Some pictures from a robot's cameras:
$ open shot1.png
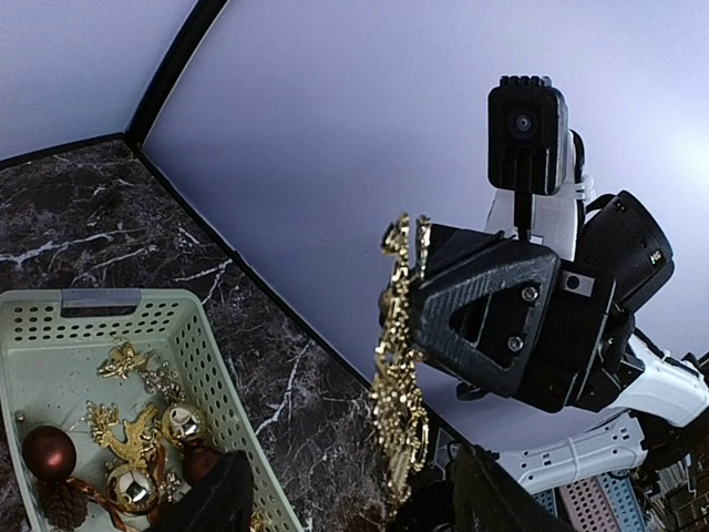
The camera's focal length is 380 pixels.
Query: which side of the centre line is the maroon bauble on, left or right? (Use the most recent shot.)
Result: left
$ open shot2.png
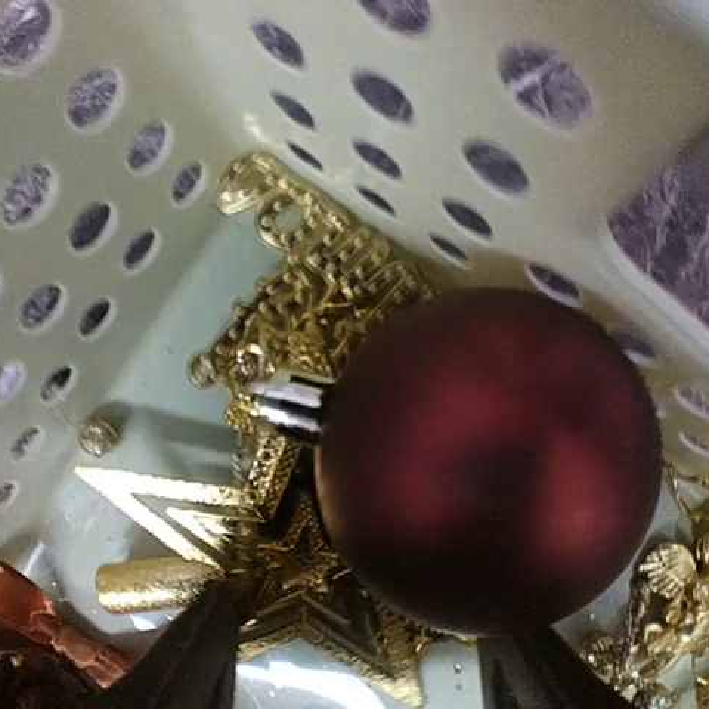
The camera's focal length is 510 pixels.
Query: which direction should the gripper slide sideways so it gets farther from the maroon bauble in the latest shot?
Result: left
